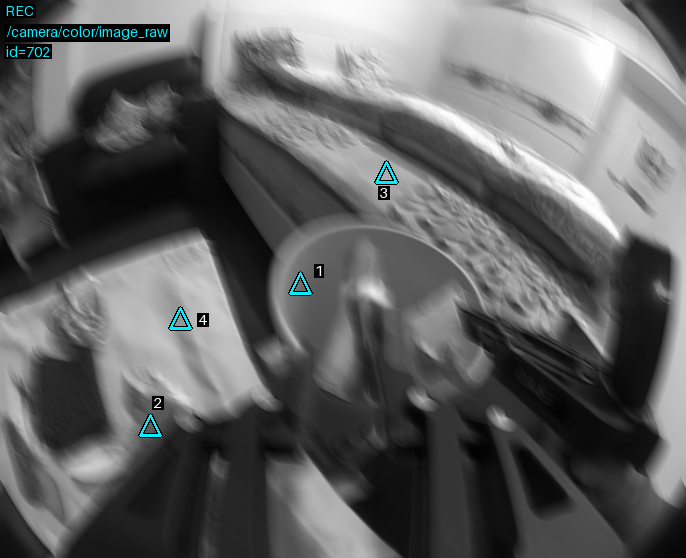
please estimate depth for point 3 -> 48.4 centimeters.
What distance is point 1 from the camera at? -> 27.8 centimeters.
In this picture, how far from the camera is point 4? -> 21.0 centimeters.
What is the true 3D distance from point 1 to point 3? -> 32.7 centimeters.
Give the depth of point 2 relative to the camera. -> 11.6 centimeters.
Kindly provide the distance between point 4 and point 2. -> 11.4 centimeters.
